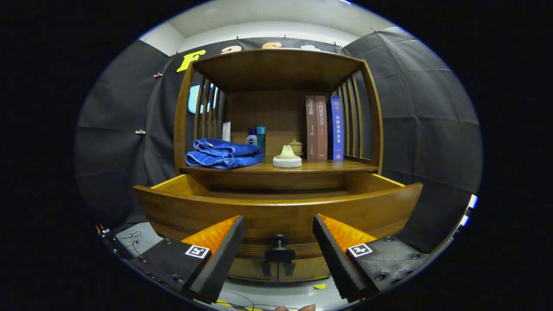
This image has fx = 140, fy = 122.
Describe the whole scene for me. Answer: A wide fisheye view shows a wooden cabinet with an open shelf and a drawer pulled out below it. The shelf holds a bundled blue cloth, some small bottles, a pale cone-topped object and a few upright books. Two dark gripper jaws with orange parts and black-and-white markers reach in from the bottom of the view.
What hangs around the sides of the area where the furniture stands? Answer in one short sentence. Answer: Black sheets or curtains hang around it.
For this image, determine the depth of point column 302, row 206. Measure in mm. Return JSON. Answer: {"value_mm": 148}
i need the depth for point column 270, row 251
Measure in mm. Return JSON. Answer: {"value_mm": 123}
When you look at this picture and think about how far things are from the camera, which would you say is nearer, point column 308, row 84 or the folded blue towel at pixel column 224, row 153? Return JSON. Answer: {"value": "folded blue towel at pixel column 224, row 153"}
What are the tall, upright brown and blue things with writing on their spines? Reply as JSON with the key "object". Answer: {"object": "books"}
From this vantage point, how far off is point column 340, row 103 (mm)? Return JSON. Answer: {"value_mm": 433}
